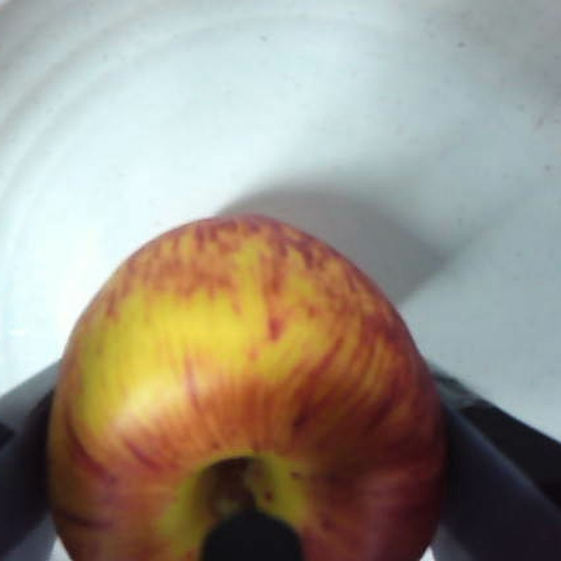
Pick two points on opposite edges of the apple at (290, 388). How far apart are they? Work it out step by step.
Actual size ≈ 5.8 cm
Endpoints: (56, 388), (434, 388)
Apparent size = 434 - 56 = 378 px
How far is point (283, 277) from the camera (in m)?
0.085
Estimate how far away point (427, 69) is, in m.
0.128
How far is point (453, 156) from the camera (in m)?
0.134
